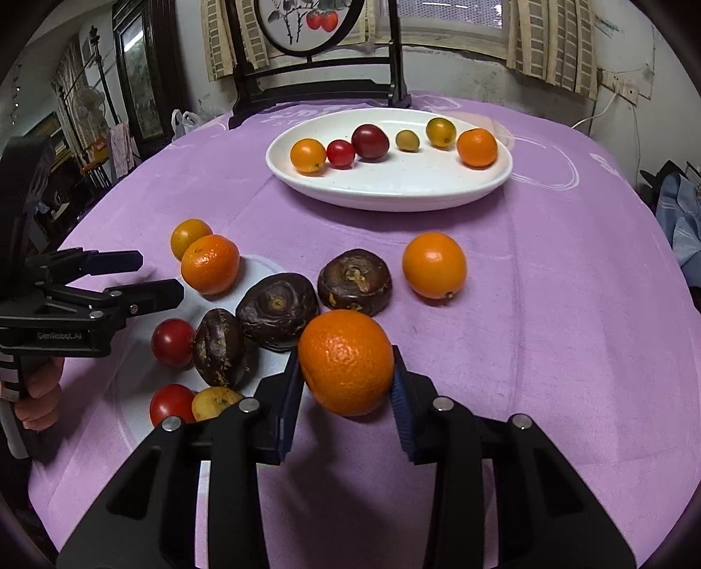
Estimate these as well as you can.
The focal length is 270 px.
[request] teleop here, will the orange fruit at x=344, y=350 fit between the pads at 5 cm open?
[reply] yep
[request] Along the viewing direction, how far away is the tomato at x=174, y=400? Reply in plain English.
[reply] The depth is 10.5 cm.
